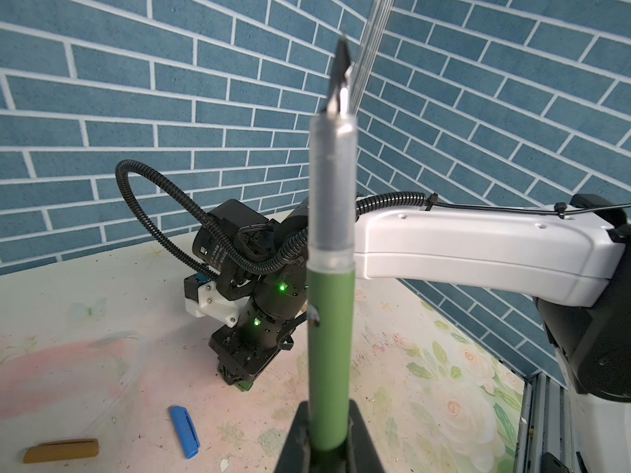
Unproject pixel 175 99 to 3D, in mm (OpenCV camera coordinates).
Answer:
(-225, -203, 455)

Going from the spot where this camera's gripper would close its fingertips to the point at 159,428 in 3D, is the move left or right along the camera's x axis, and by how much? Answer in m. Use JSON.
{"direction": "left", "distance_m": 0.189}

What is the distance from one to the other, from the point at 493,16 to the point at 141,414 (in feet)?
2.748

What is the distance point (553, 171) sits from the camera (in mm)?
505

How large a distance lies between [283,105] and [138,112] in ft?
0.940

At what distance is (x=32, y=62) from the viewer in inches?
13.16

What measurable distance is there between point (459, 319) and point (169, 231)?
736 mm

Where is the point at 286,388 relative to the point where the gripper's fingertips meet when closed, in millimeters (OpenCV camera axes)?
(-46, 157, 297)

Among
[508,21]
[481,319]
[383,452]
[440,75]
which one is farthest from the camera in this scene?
[481,319]

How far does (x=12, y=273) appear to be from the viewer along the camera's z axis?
0.416 meters

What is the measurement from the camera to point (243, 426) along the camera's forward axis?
33.3 centimetres

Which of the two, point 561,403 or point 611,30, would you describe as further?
point 561,403

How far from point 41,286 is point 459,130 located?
81.0 centimetres

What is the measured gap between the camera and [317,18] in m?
0.565

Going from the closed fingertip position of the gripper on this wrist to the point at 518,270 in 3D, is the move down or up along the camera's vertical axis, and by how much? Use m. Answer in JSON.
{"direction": "up", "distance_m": 0.034}

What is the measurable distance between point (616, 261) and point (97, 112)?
0.575 m

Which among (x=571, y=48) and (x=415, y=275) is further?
(x=571, y=48)

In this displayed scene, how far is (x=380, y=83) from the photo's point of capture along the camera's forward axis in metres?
0.703

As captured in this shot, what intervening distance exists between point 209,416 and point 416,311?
481 mm

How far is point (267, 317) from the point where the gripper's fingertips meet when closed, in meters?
0.188

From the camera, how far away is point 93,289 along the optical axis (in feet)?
1.396

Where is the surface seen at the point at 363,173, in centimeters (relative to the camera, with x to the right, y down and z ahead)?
(14.0, -16.6, 78.6)

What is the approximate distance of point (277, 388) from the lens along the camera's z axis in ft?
1.256

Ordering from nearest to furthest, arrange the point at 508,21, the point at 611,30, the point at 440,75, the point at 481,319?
the point at 611,30, the point at 508,21, the point at 440,75, the point at 481,319

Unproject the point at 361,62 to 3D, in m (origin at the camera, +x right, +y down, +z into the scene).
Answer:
(0.119, -0.407, 0.702)

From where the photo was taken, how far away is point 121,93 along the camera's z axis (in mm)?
403

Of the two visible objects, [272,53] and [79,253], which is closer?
[79,253]
